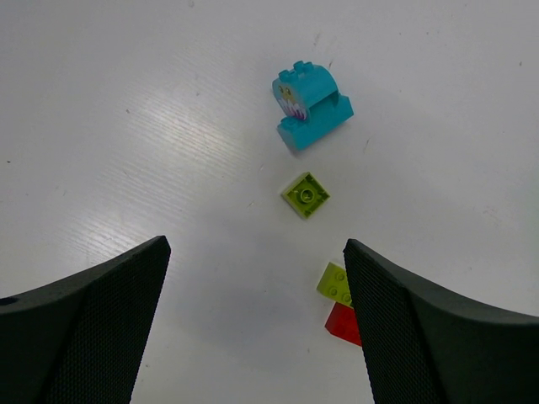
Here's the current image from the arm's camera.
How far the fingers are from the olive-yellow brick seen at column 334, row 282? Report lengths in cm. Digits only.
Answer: 19.8
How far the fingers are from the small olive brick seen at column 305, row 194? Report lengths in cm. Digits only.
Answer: 17.7
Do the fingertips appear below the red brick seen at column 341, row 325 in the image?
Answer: no
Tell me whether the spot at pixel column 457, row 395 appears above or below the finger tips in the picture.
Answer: below
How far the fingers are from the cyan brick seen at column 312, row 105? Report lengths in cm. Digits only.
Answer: 15.9
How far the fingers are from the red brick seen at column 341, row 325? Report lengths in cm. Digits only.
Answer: 21.9
